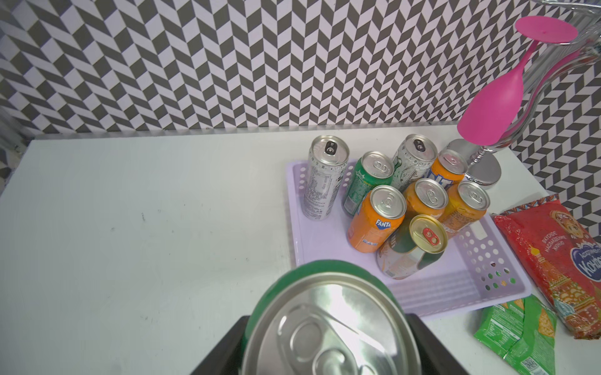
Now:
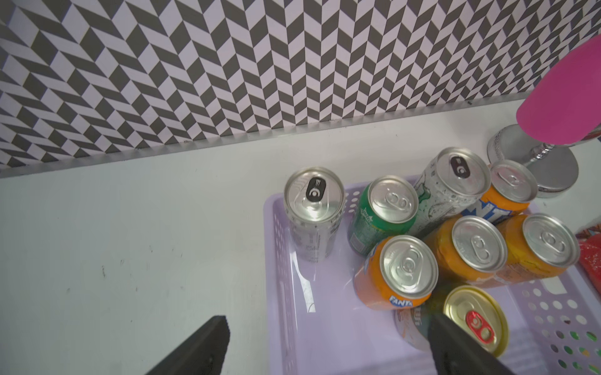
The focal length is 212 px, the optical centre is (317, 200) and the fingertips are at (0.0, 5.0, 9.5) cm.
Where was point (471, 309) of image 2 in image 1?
[426, 227]
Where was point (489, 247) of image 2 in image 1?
[437, 196]
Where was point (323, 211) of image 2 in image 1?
[336, 160]
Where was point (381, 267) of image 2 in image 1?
[371, 202]
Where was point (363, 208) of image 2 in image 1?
[358, 170]
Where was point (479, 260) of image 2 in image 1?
[431, 202]
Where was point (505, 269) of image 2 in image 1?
[449, 217]
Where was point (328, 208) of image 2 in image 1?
[338, 160]
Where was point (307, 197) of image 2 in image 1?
[326, 151]
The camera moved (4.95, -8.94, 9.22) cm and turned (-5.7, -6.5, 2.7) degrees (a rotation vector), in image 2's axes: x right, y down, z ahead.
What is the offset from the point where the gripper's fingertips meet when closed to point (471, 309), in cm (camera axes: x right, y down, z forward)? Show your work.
Match in image 1: (426, 227)
Lens distortion: small
With the camera's turn undone = (426, 227) rotated by (5.7, 6.5, -2.7) degrees = (458, 201)
Disparity in y = 201 - 309 = -108 px
Pixels from centre = 201 - 200 = 1 px
Depth = (focal length * move down - pixels from centre * move ahead) / disparity = (212 * (-8.94) - 1 * 9.22) / (-108) = (-1895.28 - 9.22) / (-108) = -1904.5 / (-108) = 17.6 cm
Right of the camera ≈ 12.8 cm
Down from the camera ≈ 8.5 cm
From the fingertips = (right, down, depth) - fingertips = (12.8, 8.5, 17.6) - (0.0, 5.0, 9.5) = (12.8, 3.5, 8.1) cm
Between the fingers? no
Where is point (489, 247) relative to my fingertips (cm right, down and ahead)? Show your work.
Match in image 1: (437, 196)
Lens distortion: small
With the camera's turn undone = (437, 196) rotated by (5.7, 6.5, -2.7) degrees = (471, 167)
Disparity in y = 167 - 247 = -80 px
Pixels from centre = 167 - 200 = -33 px
Depth = (focal length * move down - pixels from centre * move ahead) / disparity = (212 * (-8.94) - (-33) * 9.22) / (-80) = (-1895.28 - (-304.26)) / (-80) = -1591.02 / (-80) = 19.9 cm
Right of the camera ≈ 16.1 cm
Down from the camera ≈ 4.1 cm
From the fingertips = (right, down, depth) - fingertips = (16.1, 4.1, 19.9) - (0.0, 5.0, 9.5) = (16.1, -0.9, 10.4) cm
Between the fingers? no
